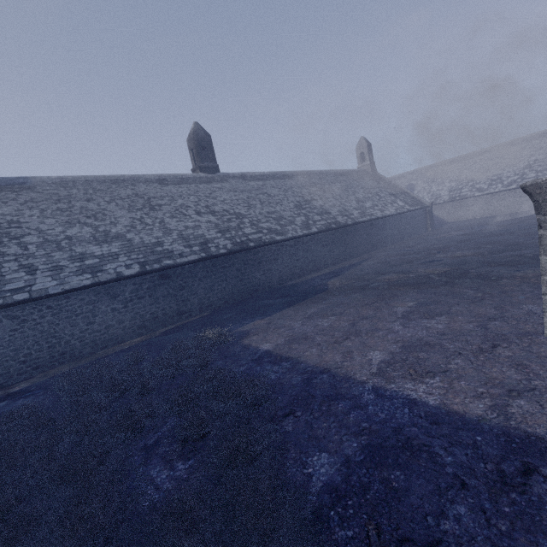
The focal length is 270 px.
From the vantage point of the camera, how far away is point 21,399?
27.4ft

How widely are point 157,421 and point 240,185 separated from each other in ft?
64.2

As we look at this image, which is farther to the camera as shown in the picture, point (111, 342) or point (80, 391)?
point (111, 342)

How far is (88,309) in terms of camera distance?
11344 millimetres

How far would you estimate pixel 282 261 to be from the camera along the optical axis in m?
18.0

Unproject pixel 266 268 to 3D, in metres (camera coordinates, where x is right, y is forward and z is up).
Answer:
(-0.46, 17.14, 0.29)

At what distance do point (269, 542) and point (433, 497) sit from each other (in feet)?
6.39

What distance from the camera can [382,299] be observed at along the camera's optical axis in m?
10.7

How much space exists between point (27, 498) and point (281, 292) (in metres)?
12.5

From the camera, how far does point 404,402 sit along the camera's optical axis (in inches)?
190

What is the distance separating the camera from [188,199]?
18312 millimetres

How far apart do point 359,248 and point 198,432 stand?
2107cm

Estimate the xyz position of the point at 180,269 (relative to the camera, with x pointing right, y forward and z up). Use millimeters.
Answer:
(-4673, 13781, 194)

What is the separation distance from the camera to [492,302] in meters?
8.28

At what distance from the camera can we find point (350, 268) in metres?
18.5

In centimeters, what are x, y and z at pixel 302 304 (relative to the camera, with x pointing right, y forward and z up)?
(132, 1228, -140)

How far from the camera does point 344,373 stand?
6.10 metres

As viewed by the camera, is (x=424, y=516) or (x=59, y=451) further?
(x=59, y=451)

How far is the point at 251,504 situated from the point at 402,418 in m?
2.74

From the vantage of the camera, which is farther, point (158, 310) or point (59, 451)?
point (158, 310)

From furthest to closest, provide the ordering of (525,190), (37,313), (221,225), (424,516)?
(221,225) > (37,313) > (525,190) > (424,516)

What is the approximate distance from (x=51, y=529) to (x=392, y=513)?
3.97 meters

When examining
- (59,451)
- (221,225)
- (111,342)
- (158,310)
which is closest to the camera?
(59,451)
